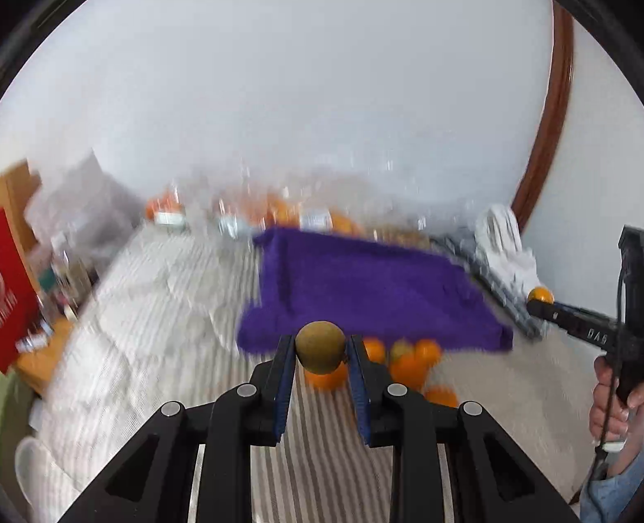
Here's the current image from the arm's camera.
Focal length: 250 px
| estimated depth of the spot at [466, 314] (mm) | 356 |
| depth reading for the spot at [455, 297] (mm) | 388 |
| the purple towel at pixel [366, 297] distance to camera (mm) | 340 |
